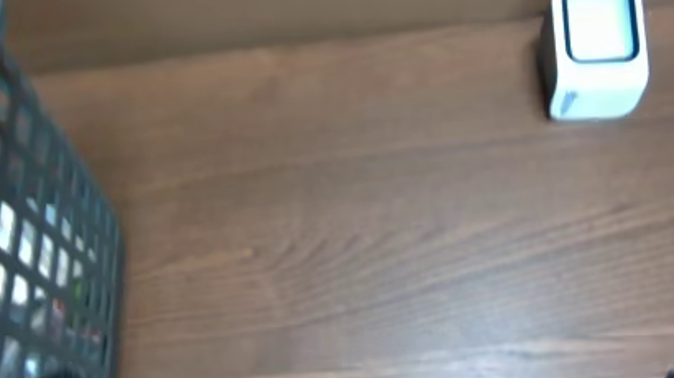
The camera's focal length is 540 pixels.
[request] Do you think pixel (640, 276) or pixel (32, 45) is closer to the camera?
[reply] pixel (640, 276)
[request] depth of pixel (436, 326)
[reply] 475mm
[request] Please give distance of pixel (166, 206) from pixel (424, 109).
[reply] 292mm
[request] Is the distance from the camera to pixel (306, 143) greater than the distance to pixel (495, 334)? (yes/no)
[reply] yes
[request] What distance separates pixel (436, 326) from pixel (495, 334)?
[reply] 53mm
